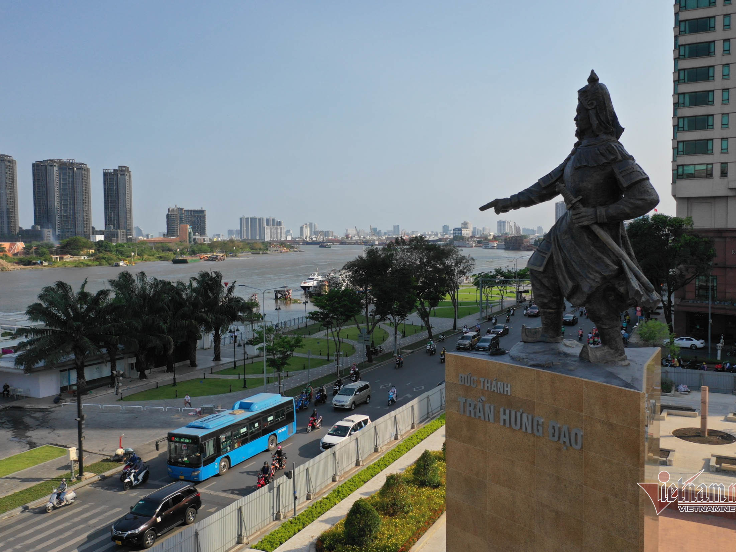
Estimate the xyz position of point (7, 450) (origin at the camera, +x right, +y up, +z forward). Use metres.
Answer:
(-15.80, -7.64, 25.04)

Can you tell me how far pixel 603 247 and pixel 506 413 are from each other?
3.12 m

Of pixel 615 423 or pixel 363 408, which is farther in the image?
pixel 363 408

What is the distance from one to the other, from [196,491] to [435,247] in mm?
34487

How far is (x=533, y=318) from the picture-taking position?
2384 inches

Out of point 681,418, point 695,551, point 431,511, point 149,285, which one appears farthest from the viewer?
point 149,285

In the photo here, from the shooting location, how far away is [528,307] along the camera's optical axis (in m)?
65.2

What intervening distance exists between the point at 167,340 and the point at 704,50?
46.2 m

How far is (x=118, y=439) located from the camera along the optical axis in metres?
26.4

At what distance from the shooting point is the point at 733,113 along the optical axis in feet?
138

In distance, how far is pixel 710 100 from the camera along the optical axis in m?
43.0

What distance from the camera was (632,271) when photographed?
342 inches

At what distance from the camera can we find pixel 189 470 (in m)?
20.8

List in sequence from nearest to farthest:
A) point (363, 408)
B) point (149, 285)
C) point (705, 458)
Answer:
point (705, 458)
point (363, 408)
point (149, 285)

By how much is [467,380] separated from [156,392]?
98.5ft

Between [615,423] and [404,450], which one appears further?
[404,450]

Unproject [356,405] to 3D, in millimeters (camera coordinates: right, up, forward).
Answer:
(-595, -7084, 30676)

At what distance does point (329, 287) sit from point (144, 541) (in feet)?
137

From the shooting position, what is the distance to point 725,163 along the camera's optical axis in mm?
42658

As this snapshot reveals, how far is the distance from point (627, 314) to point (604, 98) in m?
48.9

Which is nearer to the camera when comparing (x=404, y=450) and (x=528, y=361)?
(x=528, y=361)

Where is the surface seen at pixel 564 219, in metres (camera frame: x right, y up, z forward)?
(3.40, 0.98, 9.61)

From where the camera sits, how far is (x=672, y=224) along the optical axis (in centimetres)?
4129
